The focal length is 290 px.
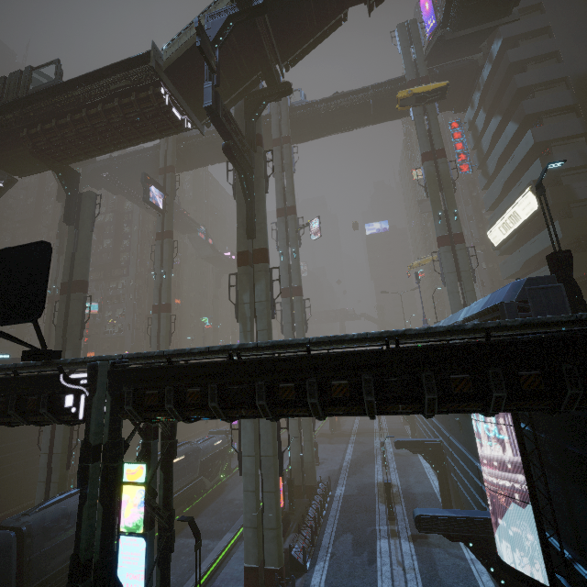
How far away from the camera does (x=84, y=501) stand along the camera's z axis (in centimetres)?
858

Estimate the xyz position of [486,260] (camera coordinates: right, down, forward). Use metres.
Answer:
(32.99, -5.72, 50.16)

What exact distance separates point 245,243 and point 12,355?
7452cm

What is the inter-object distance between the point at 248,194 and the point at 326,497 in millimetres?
24988

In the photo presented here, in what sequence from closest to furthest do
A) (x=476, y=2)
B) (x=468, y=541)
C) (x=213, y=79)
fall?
(x=468, y=541) < (x=213, y=79) < (x=476, y=2)

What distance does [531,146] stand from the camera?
26469 mm

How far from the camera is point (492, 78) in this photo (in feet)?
108

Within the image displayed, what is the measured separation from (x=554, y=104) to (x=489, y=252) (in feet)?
91.6

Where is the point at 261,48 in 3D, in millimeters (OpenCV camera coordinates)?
(-2020, -15661, 18734)

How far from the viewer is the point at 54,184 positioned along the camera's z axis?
69.8 meters

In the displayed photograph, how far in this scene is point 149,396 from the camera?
27.4 ft

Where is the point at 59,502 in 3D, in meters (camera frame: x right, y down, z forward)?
(-13.19, 11.74, 16.52)

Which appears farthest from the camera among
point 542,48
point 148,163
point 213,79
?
point 148,163

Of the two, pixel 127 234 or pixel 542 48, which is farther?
pixel 127 234

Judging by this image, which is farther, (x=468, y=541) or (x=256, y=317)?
(x=256, y=317)

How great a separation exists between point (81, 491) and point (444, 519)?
1370 cm

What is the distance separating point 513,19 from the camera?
2414 cm

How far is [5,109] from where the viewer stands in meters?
20.3

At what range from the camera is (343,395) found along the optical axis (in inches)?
277

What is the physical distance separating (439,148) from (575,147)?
35.4ft

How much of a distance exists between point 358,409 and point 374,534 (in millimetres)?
18973

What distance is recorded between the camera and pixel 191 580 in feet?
56.6

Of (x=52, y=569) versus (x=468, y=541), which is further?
(x=52, y=569)
